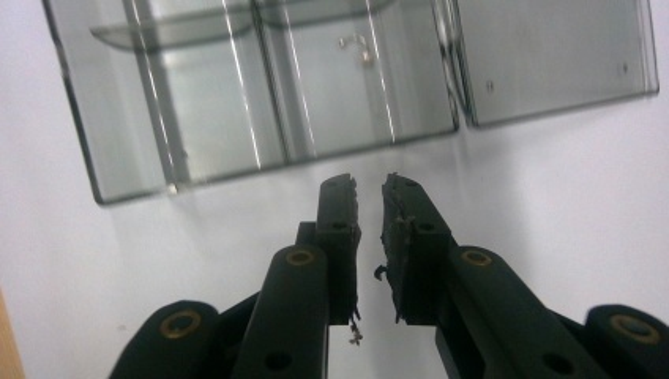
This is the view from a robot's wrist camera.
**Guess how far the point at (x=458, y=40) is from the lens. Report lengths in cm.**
It's roughly 16.0 cm from the lens.

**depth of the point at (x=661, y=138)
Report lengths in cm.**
Its depth is about 17.5 cm.

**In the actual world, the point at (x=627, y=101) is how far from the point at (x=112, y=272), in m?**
About 0.261 m, straight-line.

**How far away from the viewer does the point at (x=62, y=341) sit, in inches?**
Roughly 6.1 in.

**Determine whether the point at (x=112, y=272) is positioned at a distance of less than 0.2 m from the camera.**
yep

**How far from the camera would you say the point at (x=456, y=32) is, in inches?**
It's about 6.3 in away.

